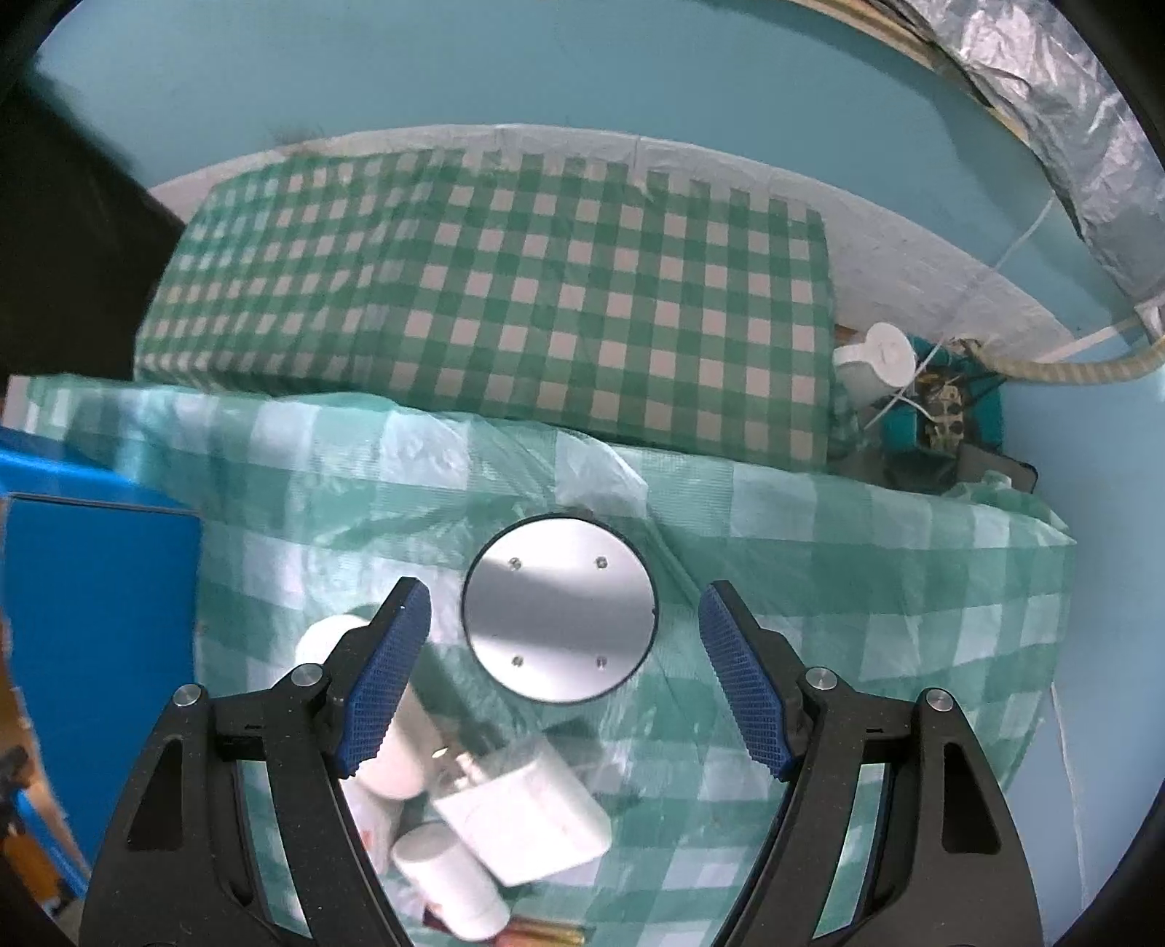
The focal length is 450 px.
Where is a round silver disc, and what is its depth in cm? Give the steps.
Location: (560, 599)
Opposite edges: (462, 609), (656, 609)
Apparent size = 656 - 462 = 194 px
Physical size ~ 5.8 cm
Distance from the camera = focal length * physical size / apparent size = 450 * 5.8 / 194 = 13.5 cm
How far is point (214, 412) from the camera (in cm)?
16.8
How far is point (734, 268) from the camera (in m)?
0.522
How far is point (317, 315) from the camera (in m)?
0.538
